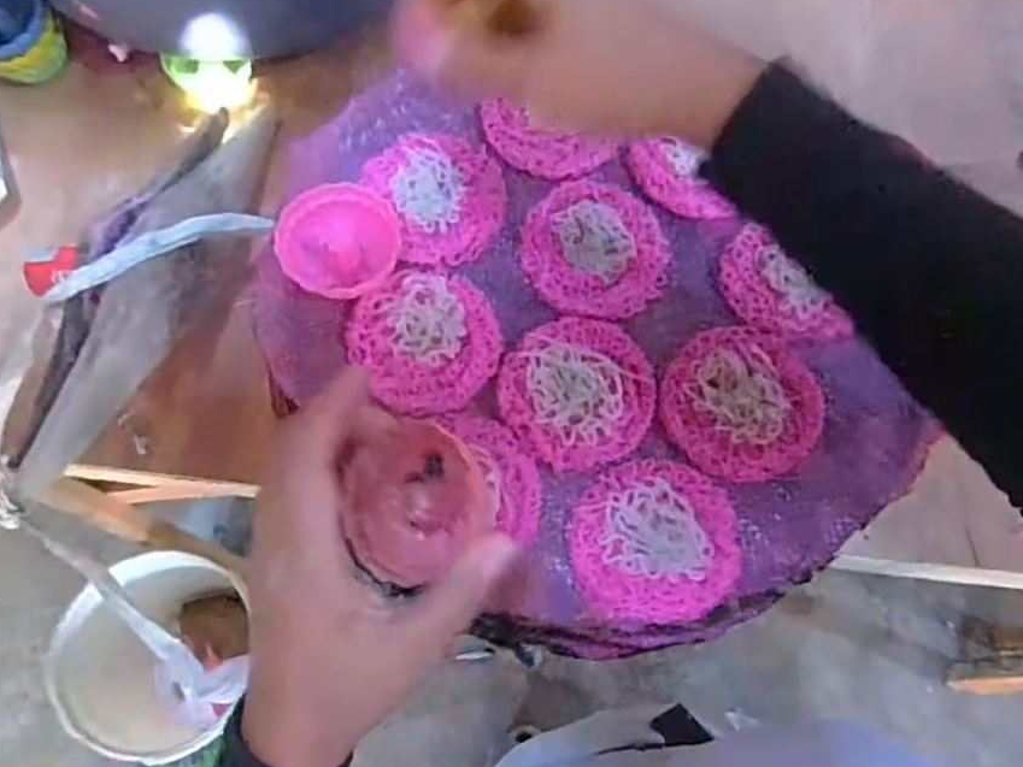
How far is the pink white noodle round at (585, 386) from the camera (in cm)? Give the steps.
Edge pixels: (496, 395), (656, 395)
Actual size ≈ 8.1 cm
Size in pixels = 656 - 496 = 160 px
Focal length ≈ 770 px
Depth = focal length × actual size / size in pixels = 770 × 8.1 / 160 = 39.0 cm
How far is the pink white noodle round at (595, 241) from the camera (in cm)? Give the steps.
Edge pixels: (520, 249), (671, 250)
Actual size ≈ 8.2 cm
Size in pixels = √((671 - 520)² + (250 - 249)²) = 151 px
Depth = focal length × actual size / size in pixels = 770 × 8.2 / 151 = 41.8 cm
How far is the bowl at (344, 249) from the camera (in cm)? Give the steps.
Edge pixels: (272, 242), (402, 242)
Actual size ≈ 6.8 cm
Size in pixels = 402 - 272 = 130 px
Depth = focal length × actual size / size in pixels = 770 × 6.8 / 130 = 40.3 cm
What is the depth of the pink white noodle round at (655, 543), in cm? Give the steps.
Edge pixels: (567, 544), (741, 545)
Actual size ≈ 8.1 cm
Size in pixels = √((741 - 567)² + (545 - 544)²) = 174 px
Depth = focal length × actual size / size in pixels = 770 × 8.1 / 174 = 35.8 cm
